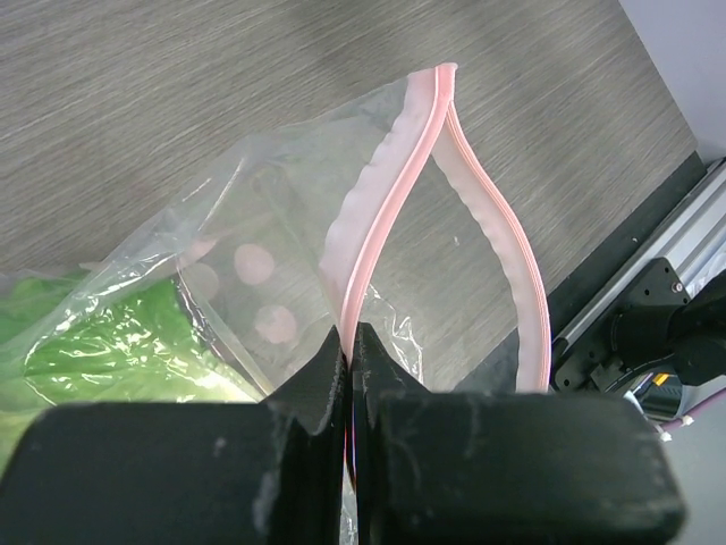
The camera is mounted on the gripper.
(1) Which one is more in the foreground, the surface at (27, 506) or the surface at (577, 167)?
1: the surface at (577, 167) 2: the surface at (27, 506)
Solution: 2
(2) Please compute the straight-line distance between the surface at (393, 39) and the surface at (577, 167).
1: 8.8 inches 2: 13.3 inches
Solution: 1
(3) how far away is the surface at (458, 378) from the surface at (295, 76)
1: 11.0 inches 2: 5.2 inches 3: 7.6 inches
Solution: 1
